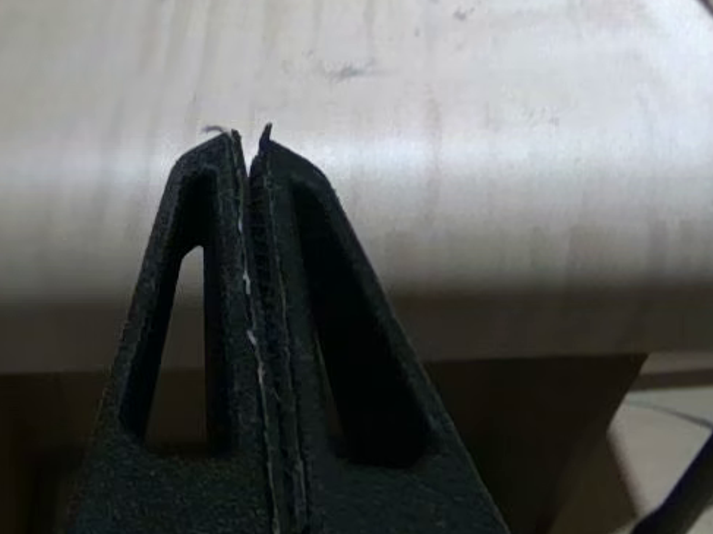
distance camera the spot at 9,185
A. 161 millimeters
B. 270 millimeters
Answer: B. 270 millimeters
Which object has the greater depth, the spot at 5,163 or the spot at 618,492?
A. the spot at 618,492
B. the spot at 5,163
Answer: A. the spot at 618,492
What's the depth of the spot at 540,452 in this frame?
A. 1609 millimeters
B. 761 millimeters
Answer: B. 761 millimeters
